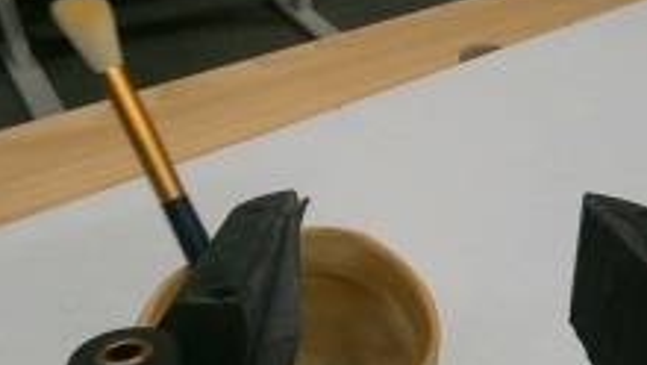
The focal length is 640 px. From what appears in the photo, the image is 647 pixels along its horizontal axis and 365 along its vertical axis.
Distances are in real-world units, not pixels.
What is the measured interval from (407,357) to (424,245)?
0.113 meters

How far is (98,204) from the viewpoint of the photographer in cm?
30.3

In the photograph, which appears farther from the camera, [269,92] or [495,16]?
[495,16]

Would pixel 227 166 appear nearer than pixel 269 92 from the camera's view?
Yes

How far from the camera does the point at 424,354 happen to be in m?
0.164

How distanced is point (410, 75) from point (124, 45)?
1.439 metres

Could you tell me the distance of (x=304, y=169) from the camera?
327 mm

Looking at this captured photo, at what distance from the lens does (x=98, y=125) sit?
37.9cm

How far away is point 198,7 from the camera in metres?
1.905

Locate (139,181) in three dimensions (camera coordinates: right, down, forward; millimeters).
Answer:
(-87, 0, 315)

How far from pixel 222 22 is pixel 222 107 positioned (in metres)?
1.519

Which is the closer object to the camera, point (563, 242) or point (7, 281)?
point (7, 281)

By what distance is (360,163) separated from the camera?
333 mm

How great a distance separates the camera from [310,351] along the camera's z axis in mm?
213

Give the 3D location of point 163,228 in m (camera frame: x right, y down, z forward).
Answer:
(-0.071, 0.021, 0.293)

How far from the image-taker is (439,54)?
17.90 inches

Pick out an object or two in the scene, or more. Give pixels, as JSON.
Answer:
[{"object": "brush", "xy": [139, 119]}]

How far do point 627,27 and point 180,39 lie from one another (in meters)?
1.457
